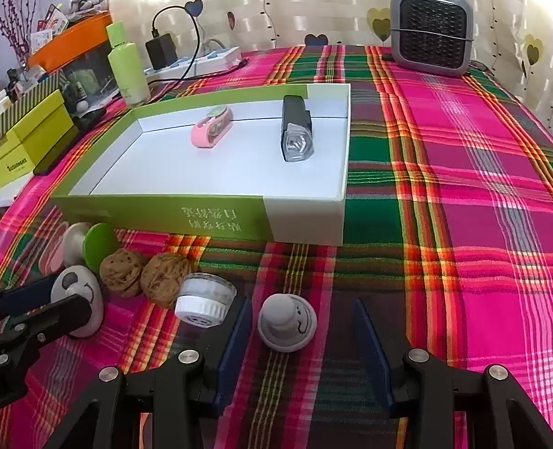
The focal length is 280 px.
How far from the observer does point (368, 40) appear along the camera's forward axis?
44.8 cm

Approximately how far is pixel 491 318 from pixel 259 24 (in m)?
0.595

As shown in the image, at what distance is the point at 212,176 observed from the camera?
20.7cm

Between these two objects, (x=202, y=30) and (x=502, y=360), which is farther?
(x=202, y=30)

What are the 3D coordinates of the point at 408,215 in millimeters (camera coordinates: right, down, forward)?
(77, -5, 151)

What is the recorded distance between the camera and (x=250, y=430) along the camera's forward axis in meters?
0.093

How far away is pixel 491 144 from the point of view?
187 mm

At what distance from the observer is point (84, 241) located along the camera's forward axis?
0.143 metres

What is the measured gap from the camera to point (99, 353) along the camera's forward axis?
12.6cm

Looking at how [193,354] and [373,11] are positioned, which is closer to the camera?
[193,354]

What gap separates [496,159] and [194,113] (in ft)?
0.936

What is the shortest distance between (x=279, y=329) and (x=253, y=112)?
0.683ft

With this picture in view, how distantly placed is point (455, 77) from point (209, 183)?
0.367m

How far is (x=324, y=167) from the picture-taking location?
19.1 cm

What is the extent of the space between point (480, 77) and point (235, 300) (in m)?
0.465

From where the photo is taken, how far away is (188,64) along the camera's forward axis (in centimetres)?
41.3

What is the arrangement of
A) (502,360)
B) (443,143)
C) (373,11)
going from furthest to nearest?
(373,11) → (443,143) → (502,360)

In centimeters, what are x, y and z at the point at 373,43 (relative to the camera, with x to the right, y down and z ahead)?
(18.4, -36.6, 44.9)

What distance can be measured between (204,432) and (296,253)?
0.102 meters

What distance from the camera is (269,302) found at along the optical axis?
102 mm

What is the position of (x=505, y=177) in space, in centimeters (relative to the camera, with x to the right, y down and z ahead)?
(17.5, -3.8, 15.9)

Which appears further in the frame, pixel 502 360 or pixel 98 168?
pixel 98 168

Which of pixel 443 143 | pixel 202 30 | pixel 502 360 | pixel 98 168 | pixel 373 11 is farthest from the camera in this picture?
pixel 202 30
